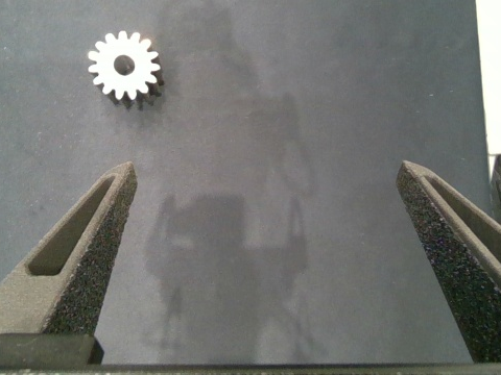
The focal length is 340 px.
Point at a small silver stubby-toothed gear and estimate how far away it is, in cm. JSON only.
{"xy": [122, 46], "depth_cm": 24.4}
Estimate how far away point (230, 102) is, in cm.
28.2
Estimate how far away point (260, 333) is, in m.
0.28
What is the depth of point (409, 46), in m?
0.30
